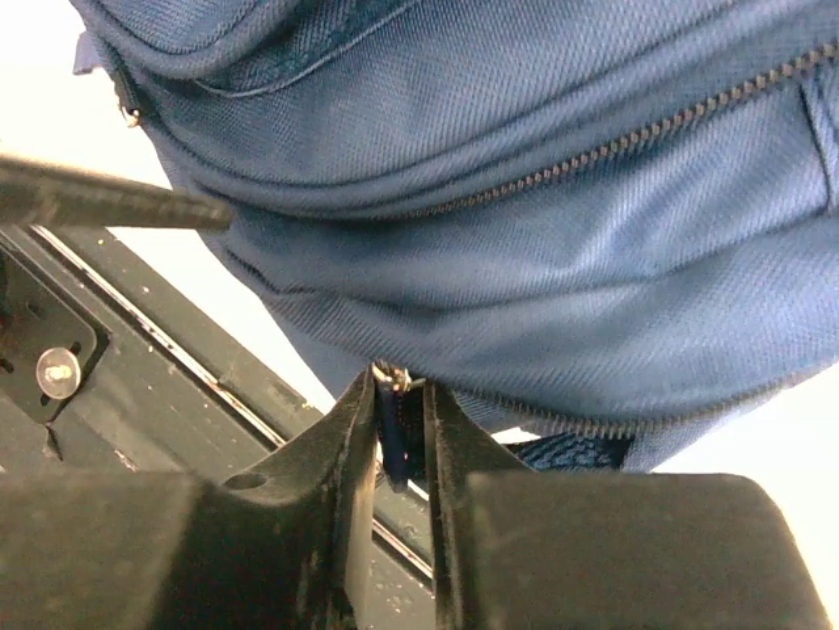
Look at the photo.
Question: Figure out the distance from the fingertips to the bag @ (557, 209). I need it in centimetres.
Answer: 6.9

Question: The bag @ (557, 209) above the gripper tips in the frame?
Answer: yes

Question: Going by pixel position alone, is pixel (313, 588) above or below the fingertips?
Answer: below

